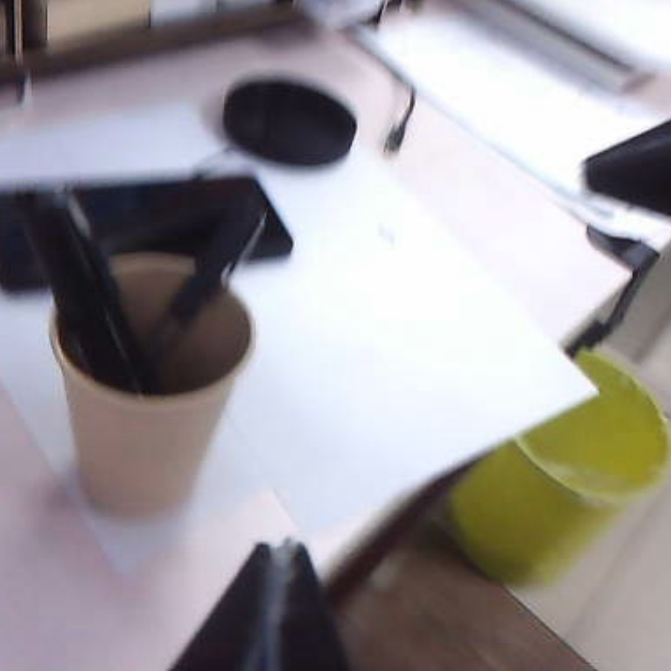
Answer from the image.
How far sideways must you move the gripper to be aligned with the black phone located at (142, 214)? Reply in plain English.
Answer:
The side-to-side move that centers the gripper on the black phone located at (142, 214) is 12.5 cm to the left.
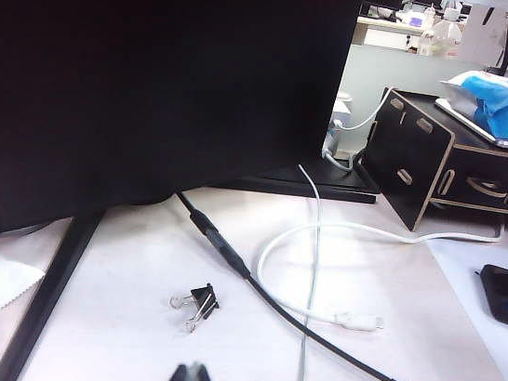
How far sideways must you move the gripper to be aligned with the black phone? Reply in plain English.
Answer:
The side-to-side move that centers the gripper on the black phone is 26.4 cm to the right.
